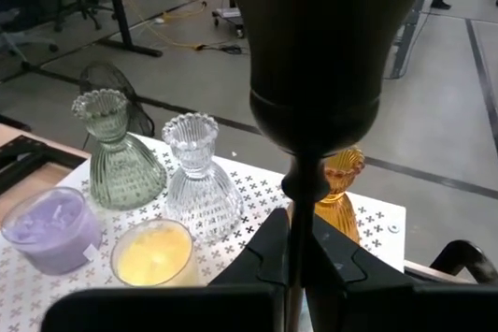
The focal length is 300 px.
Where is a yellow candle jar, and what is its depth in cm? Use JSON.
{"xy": [153, 258], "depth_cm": 19.4}
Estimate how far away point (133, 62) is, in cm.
271.2
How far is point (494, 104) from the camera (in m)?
2.400
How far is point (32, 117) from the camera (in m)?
2.032
